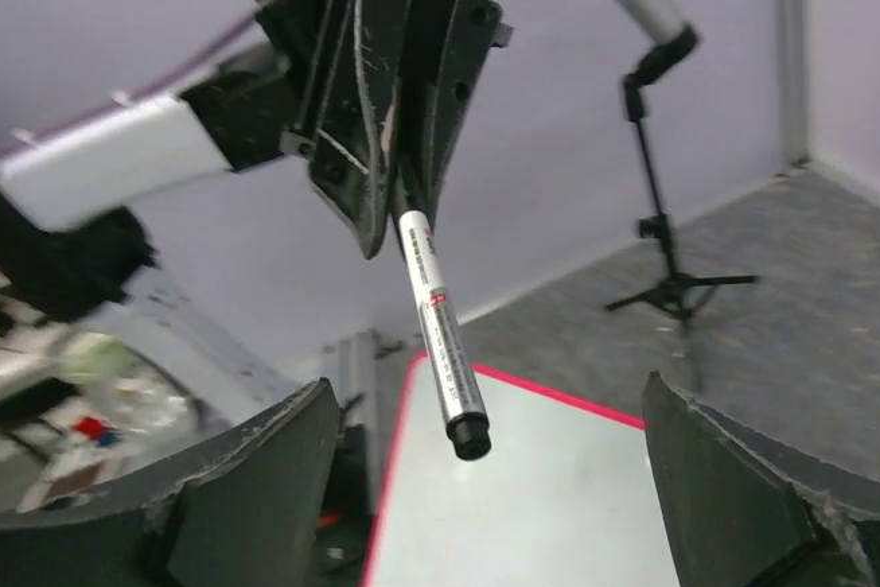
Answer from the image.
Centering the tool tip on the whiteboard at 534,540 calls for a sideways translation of 0.027 m right.
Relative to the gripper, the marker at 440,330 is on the left.
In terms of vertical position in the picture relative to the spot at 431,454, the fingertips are further up.
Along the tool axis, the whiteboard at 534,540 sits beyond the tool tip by 0.052 m.
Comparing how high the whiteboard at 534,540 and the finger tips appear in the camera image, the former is lower.
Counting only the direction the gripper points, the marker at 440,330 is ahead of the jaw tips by 0.020 m.
